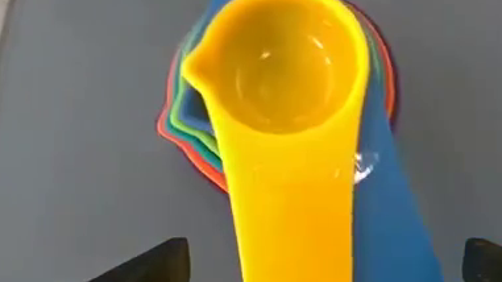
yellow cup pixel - (276, 66)
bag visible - no
